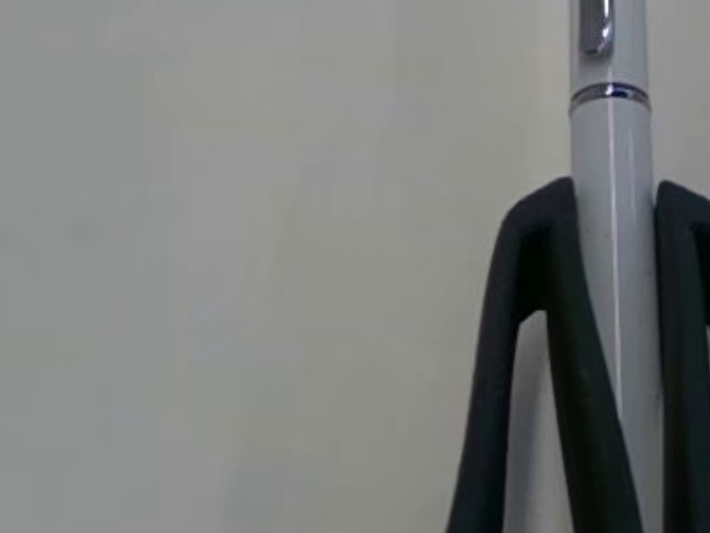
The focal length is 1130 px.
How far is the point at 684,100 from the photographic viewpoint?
0.479ft

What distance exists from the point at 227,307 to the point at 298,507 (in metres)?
0.027

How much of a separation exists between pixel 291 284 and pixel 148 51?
41 mm

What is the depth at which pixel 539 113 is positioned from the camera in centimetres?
14.9

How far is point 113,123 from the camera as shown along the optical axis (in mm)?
160

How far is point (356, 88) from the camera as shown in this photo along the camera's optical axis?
0.511 feet

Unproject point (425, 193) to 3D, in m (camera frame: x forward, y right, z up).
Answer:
(0.148, 0.010, 0.009)

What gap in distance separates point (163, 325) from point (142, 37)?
0.140 feet

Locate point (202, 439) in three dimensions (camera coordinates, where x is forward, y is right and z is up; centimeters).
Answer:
(14.2, -1.8, -2.1)

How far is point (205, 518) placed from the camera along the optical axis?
0.455 ft

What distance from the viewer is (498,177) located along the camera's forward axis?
147 mm

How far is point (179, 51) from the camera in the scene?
16.3 centimetres

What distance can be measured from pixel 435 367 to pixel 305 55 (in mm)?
48

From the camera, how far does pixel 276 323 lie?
146 mm

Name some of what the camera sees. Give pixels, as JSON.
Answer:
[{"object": "pen", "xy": [610, 62]}]
